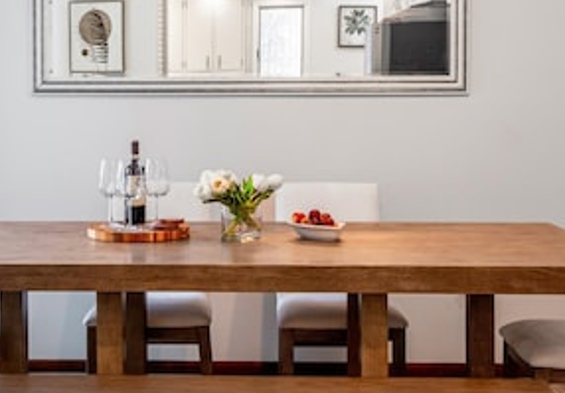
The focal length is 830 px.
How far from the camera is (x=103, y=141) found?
3848 mm

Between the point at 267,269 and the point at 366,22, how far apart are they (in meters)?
1.82

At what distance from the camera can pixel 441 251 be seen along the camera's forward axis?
252 cm

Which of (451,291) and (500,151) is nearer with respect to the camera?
(451,291)

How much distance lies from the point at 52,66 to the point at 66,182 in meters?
0.55

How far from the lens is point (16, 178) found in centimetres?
386

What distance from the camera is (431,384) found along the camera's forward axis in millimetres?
2409

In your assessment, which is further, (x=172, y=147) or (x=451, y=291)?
(x=172, y=147)

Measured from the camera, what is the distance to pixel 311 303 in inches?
123

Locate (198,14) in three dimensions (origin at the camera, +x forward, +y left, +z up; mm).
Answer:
(3740, 386, 834)

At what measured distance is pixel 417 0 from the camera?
3.75m

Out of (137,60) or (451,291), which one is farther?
(137,60)

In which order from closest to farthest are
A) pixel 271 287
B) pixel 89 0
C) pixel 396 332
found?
pixel 271 287 → pixel 396 332 → pixel 89 0

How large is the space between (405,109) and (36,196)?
1.76 m

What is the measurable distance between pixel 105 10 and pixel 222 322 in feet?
5.06

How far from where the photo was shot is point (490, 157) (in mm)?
3837

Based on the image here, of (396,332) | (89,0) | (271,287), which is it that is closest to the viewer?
(271,287)

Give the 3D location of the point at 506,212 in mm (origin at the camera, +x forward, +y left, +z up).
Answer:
(3866, -1032, -68)

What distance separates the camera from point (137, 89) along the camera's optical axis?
12.5ft

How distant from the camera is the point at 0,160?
3849 millimetres

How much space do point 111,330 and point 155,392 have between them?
285 mm

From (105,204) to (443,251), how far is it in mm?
1867

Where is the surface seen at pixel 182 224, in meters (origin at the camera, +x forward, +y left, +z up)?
(2.81, 0.34, -0.09)
